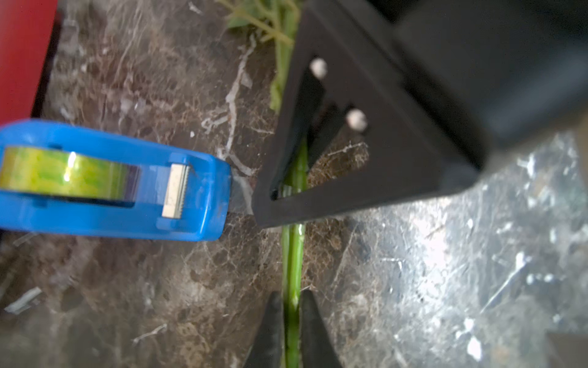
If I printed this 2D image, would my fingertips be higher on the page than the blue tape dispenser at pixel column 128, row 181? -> No.
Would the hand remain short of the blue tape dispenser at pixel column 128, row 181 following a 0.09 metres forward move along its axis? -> no
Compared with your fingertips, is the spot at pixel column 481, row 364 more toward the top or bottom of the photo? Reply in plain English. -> The spot at pixel column 481, row 364 is closer to the bottom edge than the fingertips.
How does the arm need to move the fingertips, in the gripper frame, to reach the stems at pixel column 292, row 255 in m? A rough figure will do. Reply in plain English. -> The fingertips will meet the stems at pixel column 292, row 255 after a gripper-frame move of 0.00 metres to the right, 0.02 metres up and 0.00 metres forward.
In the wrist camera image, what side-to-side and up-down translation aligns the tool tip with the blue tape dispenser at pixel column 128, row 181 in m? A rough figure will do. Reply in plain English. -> Lining the jaws up with the blue tape dispenser at pixel column 128, row 181 requires a translation of 0.09 metres to the left and 0.04 metres up.
